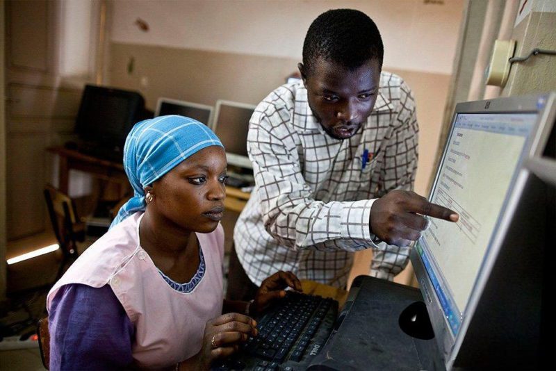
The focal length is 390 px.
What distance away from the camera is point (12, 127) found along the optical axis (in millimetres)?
2910

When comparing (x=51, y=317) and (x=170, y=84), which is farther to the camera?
(x=170, y=84)

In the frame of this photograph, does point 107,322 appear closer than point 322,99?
Yes

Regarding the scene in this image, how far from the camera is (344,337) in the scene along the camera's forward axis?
0.62m

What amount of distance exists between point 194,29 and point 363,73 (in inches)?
108

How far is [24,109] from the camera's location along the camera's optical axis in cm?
298

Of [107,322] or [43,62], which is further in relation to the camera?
[43,62]

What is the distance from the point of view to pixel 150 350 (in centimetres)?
77

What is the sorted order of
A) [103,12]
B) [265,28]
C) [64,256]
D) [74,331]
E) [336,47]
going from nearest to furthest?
[74,331]
[336,47]
[64,256]
[265,28]
[103,12]

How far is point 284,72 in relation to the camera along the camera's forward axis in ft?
9.68

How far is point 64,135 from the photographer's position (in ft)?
11.2

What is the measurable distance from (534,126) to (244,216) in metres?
0.99

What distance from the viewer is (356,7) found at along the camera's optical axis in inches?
101

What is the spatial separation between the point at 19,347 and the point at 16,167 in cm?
161

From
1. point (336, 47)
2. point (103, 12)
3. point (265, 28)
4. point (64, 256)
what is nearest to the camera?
point (336, 47)

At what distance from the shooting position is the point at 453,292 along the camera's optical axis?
52 cm

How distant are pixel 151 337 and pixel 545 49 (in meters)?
0.92

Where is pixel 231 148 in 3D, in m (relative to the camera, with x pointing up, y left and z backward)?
(0.27, 0.34, -2.83)

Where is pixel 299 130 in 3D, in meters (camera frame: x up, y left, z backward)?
(0.15, -0.06, -1.03)

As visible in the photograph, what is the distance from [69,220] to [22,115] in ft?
4.45

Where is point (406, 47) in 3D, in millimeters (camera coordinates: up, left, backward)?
(905, -841, -2562)

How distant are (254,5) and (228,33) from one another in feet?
1.02

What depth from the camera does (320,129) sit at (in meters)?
1.03
